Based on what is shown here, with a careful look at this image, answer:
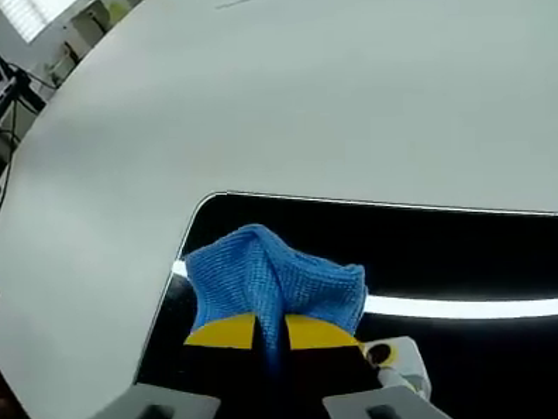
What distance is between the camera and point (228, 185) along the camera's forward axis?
0.197m

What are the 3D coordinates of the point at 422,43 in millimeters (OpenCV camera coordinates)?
(131, -143, 210)

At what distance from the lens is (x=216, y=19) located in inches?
14.38

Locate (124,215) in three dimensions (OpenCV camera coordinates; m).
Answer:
(-0.126, 0.007, 0.220)

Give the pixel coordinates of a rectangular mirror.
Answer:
(465, 243)

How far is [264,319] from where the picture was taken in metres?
0.102

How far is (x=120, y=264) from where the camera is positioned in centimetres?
19.6

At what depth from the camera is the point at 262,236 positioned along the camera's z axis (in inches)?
4.61

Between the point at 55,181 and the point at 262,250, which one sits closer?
the point at 262,250

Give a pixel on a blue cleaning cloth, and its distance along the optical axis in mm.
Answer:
(274,275), 110 mm

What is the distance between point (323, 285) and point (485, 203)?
104mm

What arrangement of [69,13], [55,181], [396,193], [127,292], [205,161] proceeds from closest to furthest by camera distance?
1. [396,193]
2. [127,292]
3. [205,161]
4. [55,181]
5. [69,13]

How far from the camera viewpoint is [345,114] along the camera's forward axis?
0.196 meters

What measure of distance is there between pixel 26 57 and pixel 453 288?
4.678 meters

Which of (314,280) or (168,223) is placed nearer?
(314,280)

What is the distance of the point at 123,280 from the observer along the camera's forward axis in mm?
188

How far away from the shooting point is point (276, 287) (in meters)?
0.109

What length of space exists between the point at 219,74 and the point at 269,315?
0.254m

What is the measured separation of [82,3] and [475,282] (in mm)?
4932

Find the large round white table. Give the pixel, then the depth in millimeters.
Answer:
(351,67), 219 millimeters
